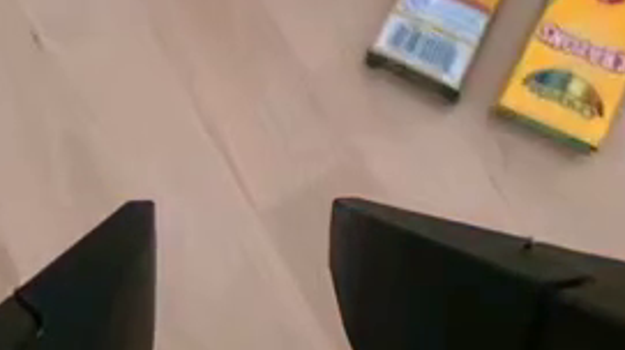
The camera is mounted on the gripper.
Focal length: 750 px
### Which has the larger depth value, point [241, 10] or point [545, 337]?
point [241, 10]

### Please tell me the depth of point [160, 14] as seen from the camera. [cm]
31.3

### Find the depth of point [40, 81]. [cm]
30.7

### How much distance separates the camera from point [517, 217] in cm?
29.7

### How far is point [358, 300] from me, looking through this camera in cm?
9.9

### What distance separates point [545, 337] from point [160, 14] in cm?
27.4

